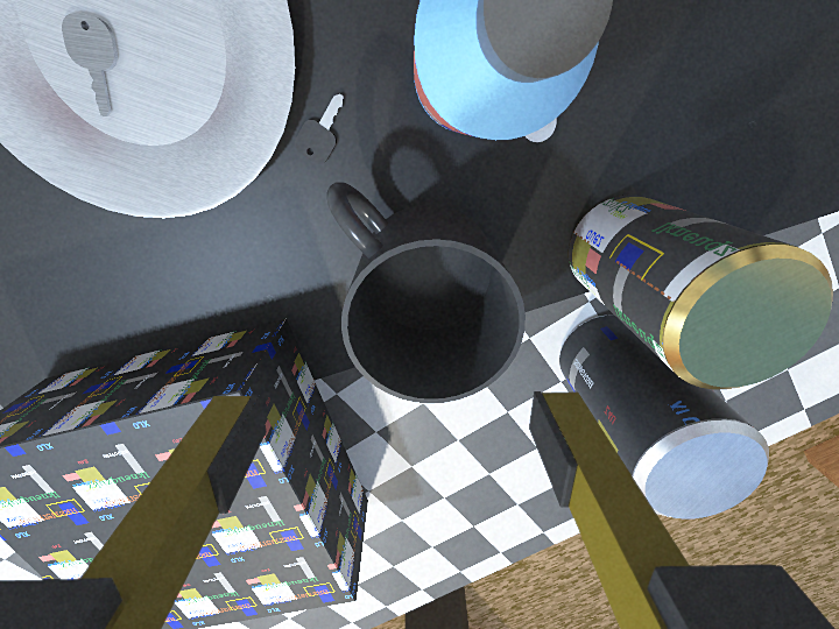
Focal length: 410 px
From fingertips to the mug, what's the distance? The distance separating the mug from the fingertips is 16.9 centimeters.
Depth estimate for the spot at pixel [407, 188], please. By my estimate, the spot at pixel [407, 188] is 25.4 centimeters from the camera.
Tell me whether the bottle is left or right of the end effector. Compared with the jaws, the bottle is off to the right.
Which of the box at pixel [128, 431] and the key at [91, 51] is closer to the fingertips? Of the key at [91, 51] and the box, the one with less distance to the fingertips is the box.
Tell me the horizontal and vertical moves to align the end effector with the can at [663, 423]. Lining the jaws up with the can at [663, 423] requires a translation of 12.7 centimeters right and 5.5 centimeters down.
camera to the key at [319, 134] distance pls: The estimated depth of the key at [319, 134] from the camera is 23.7 centimeters.
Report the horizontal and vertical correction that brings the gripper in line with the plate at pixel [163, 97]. Before approaching the plate, the arm must first move 13.4 centimeters left and 9.2 centimeters up.
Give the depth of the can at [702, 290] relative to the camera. The can at [702, 290] sits 15.6 centimeters from the camera.
